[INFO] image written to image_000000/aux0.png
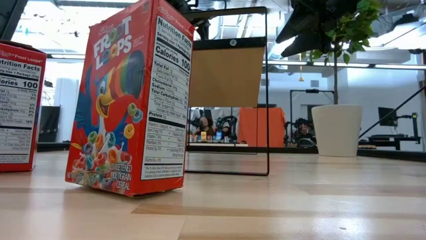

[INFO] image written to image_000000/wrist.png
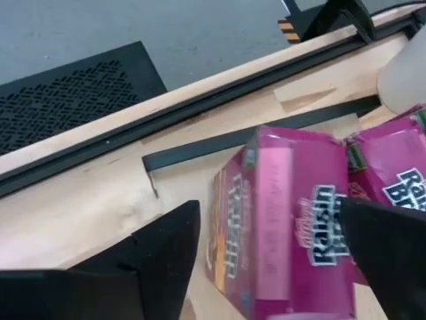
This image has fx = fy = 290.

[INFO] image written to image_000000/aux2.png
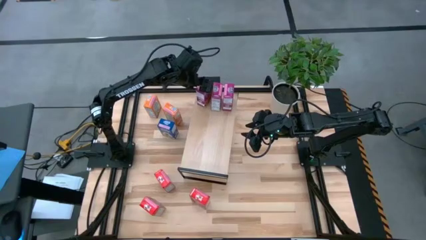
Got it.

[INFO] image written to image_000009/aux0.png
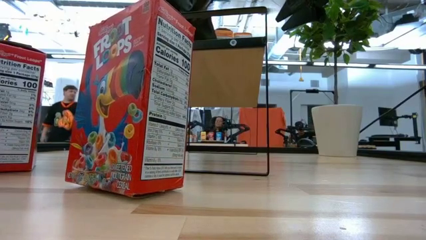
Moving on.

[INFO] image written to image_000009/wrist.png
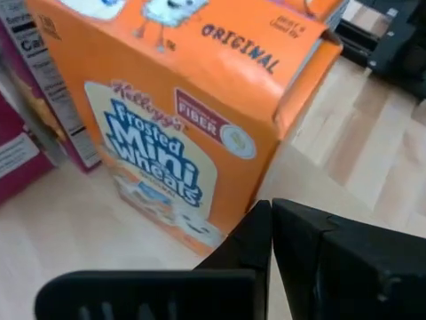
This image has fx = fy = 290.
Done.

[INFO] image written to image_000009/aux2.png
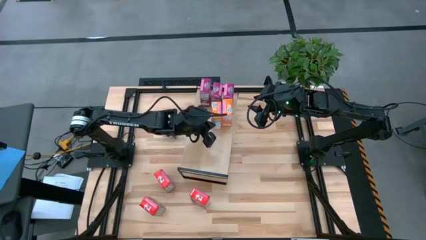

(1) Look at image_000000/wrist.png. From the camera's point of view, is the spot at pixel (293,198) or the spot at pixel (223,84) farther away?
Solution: spot at pixel (223,84)
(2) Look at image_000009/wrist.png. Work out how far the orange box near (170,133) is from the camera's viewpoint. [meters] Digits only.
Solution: 0.080
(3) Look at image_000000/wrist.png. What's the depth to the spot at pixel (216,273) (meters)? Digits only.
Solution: 0.164
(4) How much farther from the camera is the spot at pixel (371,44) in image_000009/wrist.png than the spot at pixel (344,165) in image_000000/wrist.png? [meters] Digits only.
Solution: 0.402
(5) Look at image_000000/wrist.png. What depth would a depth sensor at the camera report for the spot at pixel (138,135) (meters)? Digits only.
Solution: 0.373
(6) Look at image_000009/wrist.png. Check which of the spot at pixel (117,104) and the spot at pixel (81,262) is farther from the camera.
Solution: spot at pixel (81,262)
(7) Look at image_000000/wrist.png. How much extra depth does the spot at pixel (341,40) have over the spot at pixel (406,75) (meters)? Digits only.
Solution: 0.067
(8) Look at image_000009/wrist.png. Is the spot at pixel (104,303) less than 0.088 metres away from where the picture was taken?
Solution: yes
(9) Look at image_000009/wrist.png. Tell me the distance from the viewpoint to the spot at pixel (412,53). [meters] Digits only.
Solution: 0.437
